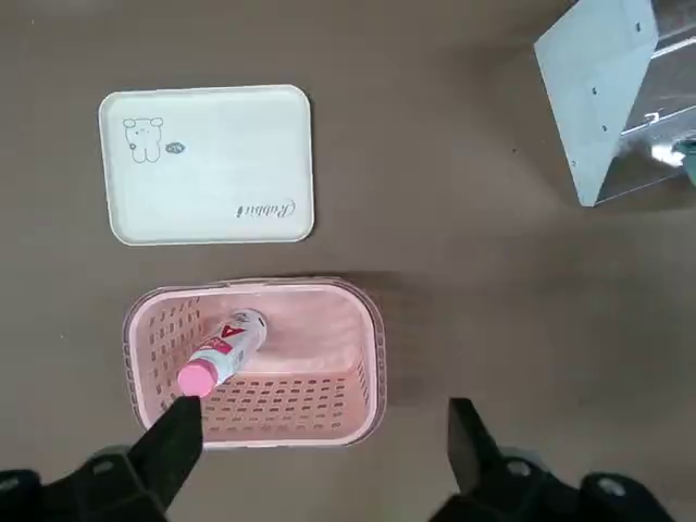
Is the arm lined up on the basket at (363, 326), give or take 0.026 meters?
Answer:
No
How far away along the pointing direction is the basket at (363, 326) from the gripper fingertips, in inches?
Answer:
12.5 inches
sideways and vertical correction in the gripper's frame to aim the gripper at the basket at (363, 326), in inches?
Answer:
0.7 inches right, then 2.3 inches down
